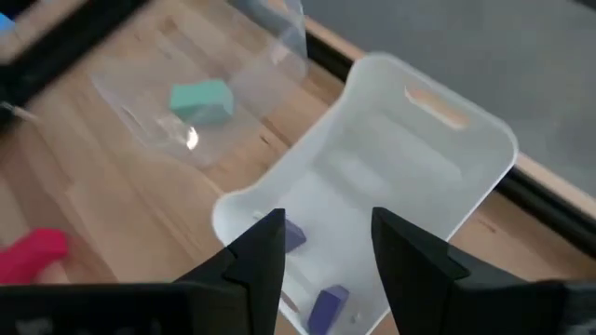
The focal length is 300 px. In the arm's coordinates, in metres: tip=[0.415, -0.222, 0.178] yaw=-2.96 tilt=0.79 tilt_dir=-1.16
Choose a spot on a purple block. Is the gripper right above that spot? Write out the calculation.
Purple block: pixel (331, 298)
Spot straight below the gripper: (359, 267)
Error right in the image: about -0.015 m
Error up in the image: about -0.026 m
Image right, in the arm's axes = (cos(yaw), sin(yaw)) = (cos(-2.96), sin(-2.96)) = (-0.984, -0.181)
Image up, in the arm's axes = (-sin(yaw), cos(yaw)) = (0.181, -0.984)
Move = error right * image right + error up * image up = -0.015 * (-0.984, -0.181) + (-0.026) * (0.181, -0.984) = (0.010, 0.028) m
Goal = tip + move = (0.415, -0.222) + (0.010, 0.028) = (0.425, -0.194) m
Distance to move = sqrt(0.010^2 + 0.028^2) = 0.030 m
Lined up (within 0.02 m)? 0.030 >= 0.02, so no
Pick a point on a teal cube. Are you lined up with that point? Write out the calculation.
Teal cube: pixel (214, 111)
Spot straight below the gripper: (359, 267)
Error right in the image: about -0.117 m
Error up in the image: about 0.128 m
Image right, in the arm's axes = (cos(yaw), sin(yaw)) = (cos(-2.96), sin(-2.96)) = (-0.984, -0.181)
Image up, in the arm's axes = (-sin(yaw), cos(yaw)) = (0.181, -0.984)
Move = error right * image right + error up * image up = -0.117 * (-0.984, -0.181) + 0.128 * (0.181, -0.984) = (0.138, -0.105) m
Goal = tip + move = (0.415, -0.222) + (0.138, -0.105) = (0.553, -0.327) m
Distance to move = sqrt(0.138^2 + (-0.105)^2) = 0.173 m
Lined up (within 0.02 m)? 0.173 >= 0.02, so no
